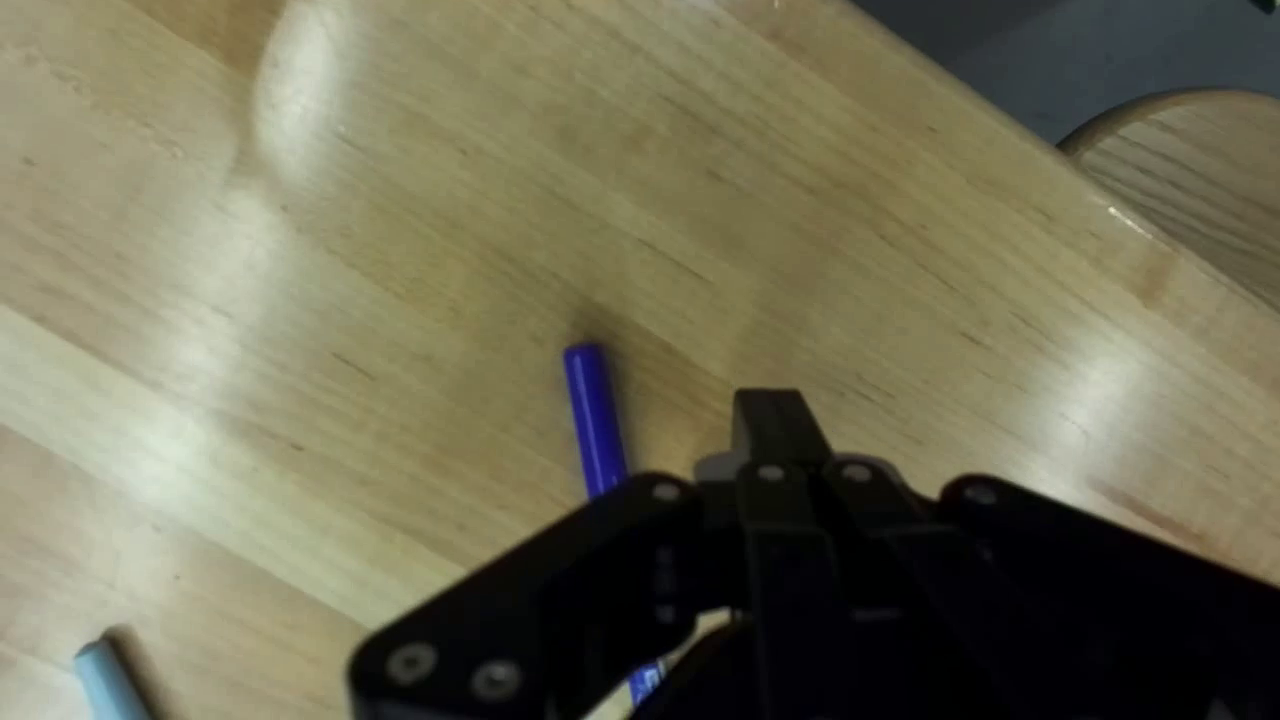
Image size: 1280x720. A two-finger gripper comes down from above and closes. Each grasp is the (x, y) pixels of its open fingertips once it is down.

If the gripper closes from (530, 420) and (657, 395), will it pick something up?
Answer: Yes

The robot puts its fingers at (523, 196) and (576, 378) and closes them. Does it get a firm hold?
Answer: No

